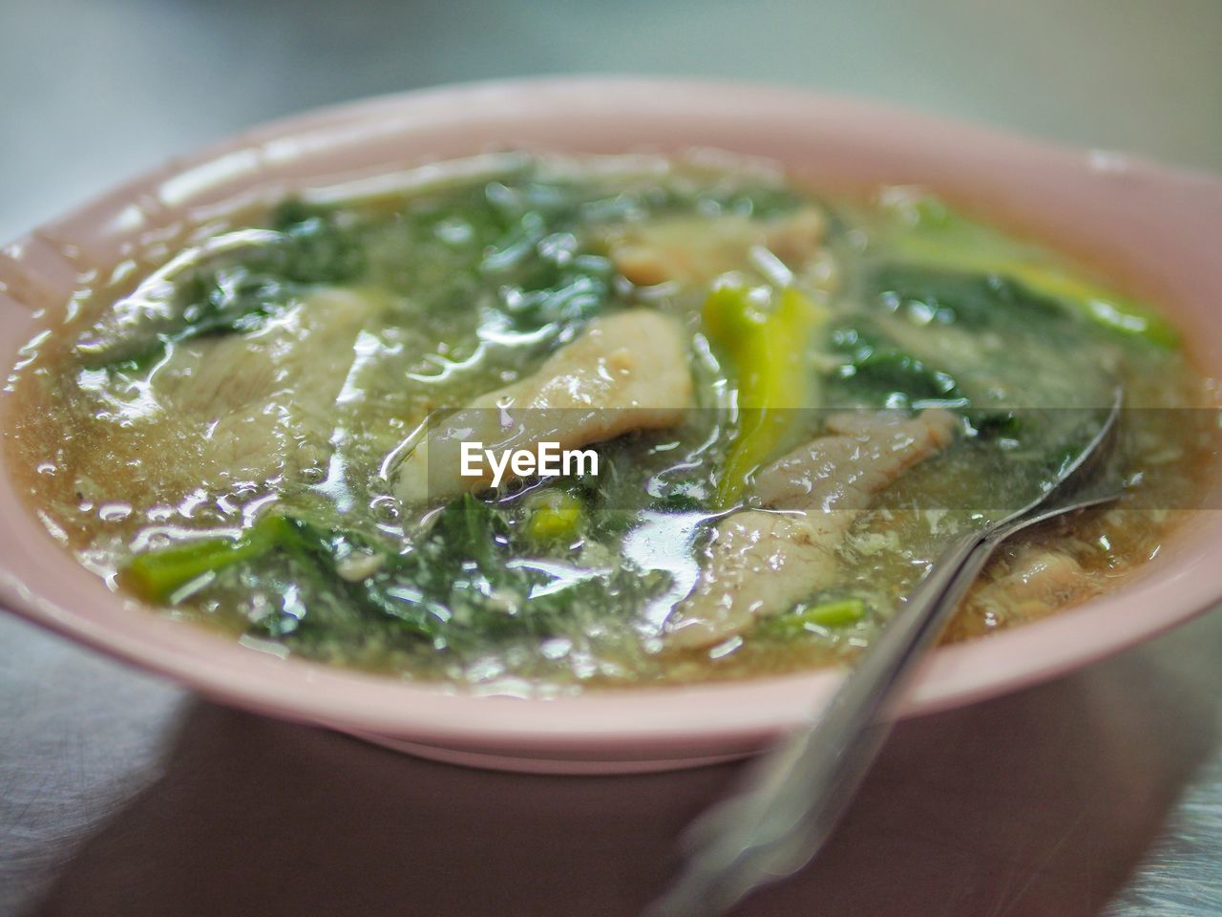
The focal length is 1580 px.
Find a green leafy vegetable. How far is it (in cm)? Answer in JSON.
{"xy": [1015, 266], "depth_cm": 26.7}
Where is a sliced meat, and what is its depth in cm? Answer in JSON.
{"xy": [563, 402], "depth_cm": 22.2}
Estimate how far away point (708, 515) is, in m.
0.216
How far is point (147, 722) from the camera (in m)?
0.216
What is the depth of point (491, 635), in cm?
19.8
